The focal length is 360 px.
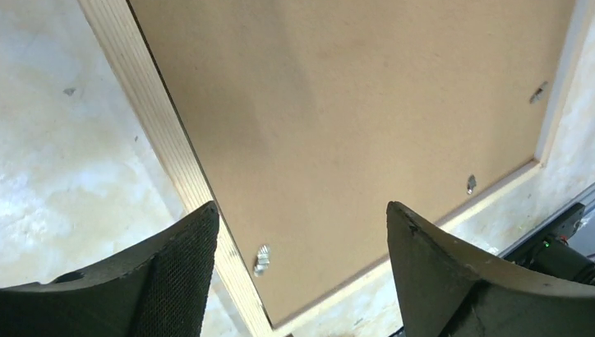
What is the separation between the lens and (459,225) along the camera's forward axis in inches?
14.80

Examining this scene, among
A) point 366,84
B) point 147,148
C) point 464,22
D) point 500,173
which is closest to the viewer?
point 147,148

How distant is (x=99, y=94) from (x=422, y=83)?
187 mm

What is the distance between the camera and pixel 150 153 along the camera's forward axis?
0.18 meters

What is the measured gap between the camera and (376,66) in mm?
204

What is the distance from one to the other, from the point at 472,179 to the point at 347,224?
144 mm

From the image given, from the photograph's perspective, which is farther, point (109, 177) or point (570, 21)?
point (570, 21)

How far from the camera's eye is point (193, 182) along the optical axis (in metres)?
0.18

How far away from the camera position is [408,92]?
8.95 inches

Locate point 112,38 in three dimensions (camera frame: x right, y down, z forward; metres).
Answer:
(-0.075, -0.053, 0.144)

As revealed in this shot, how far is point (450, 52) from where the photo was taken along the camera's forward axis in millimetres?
234

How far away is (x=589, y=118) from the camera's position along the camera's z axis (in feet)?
1.33

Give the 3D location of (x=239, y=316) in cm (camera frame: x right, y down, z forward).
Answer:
(-4.4, 11.4, 27.3)

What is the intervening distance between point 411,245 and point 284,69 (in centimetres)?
10.7

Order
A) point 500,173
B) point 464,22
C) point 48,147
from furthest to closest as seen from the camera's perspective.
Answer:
point 500,173
point 464,22
point 48,147

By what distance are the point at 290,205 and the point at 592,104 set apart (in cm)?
39.5

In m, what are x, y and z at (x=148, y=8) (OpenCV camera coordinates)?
(-0.060, -0.065, 0.143)

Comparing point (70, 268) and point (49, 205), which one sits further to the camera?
point (70, 268)

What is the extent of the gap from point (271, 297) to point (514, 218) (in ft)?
1.13

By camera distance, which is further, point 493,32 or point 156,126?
point 493,32

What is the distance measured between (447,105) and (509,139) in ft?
0.36

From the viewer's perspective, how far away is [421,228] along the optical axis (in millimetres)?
111

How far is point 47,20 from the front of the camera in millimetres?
132
